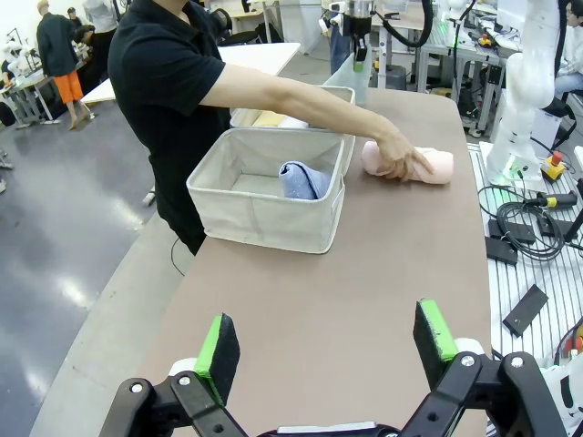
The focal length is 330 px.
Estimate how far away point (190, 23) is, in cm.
65.1
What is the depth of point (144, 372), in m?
0.506
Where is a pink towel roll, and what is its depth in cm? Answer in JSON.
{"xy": [441, 167], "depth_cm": 69.9}
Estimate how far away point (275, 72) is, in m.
1.322
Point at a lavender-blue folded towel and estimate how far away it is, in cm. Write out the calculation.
Location: (302, 178)
Opposite edges: (303, 198), (305, 166)
Span in pixels = sqrt((305 - 303)**2 + (198 - 166)**2) = 32 px
Actual span ~ 5.8 cm
Depth = focal length * actual span / span in pixels = 330 * 5.8 / 32 = 59.8 cm
